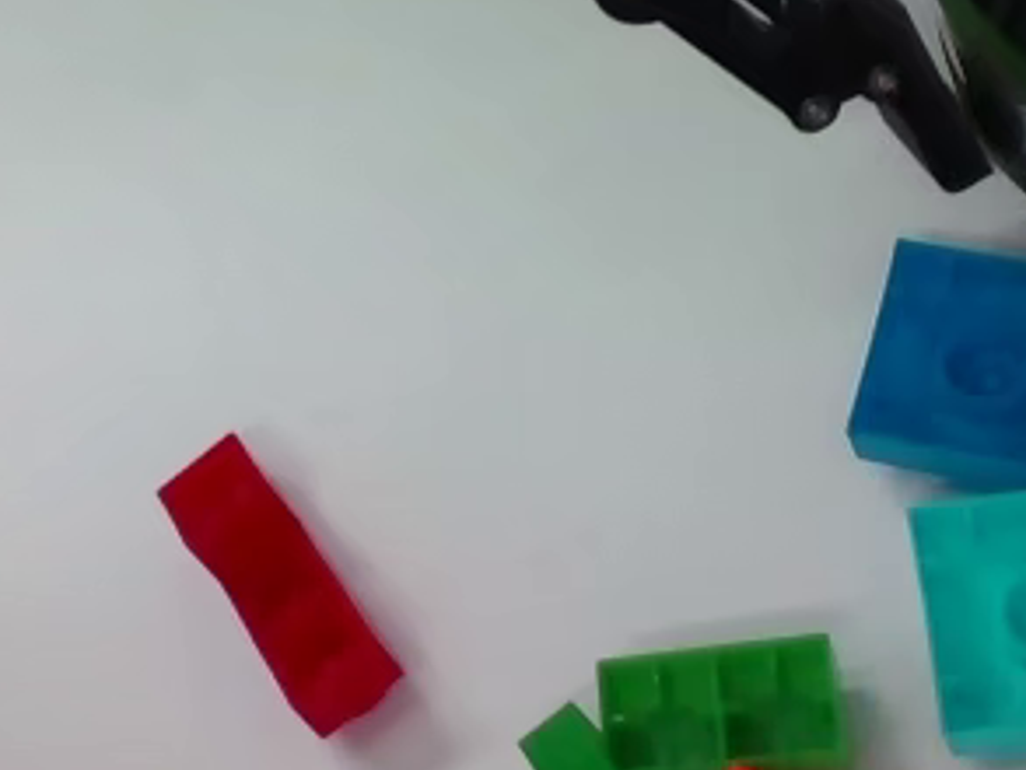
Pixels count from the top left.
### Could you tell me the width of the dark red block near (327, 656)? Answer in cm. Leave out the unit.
1.4

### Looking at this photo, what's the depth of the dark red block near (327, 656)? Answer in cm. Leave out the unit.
30.7

